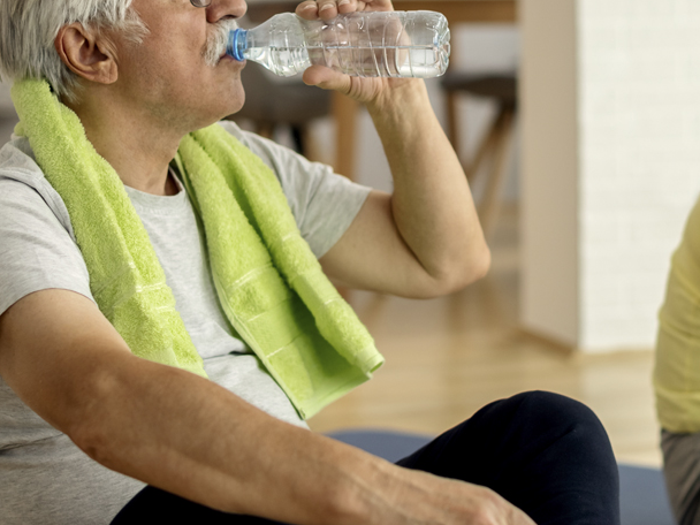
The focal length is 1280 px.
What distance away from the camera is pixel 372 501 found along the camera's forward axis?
92cm

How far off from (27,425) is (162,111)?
0.35 meters

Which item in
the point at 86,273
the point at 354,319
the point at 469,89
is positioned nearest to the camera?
the point at 86,273

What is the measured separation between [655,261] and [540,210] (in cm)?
35

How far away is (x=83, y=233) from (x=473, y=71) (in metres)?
4.01

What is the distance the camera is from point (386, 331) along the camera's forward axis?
364 centimetres

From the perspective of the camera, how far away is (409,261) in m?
1.57

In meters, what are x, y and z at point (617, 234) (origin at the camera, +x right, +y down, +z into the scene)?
(0.68, -0.07, 3.21)

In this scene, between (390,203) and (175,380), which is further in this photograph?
(390,203)

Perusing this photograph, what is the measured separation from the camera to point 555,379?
3.02 m

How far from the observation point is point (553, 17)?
10.6ft

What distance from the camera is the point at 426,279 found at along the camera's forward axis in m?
1.57

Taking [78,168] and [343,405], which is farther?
[343,405]

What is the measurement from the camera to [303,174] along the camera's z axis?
5.18 ft

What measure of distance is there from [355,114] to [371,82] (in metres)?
2.49

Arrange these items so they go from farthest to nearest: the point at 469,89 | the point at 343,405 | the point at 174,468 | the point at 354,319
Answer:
the point at 469,89, the point at 343,405, the point at 354,319, the point at 174,468

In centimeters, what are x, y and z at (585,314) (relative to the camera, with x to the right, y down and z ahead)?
(60, 13, 324)

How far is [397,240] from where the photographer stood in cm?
157

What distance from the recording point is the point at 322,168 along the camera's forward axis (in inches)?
63.2

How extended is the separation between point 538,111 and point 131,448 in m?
2.54

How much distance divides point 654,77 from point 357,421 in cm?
119

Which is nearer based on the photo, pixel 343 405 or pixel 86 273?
pixel 86 273

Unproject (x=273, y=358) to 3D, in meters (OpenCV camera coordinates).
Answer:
(-0.08, 0.11, 1.42)
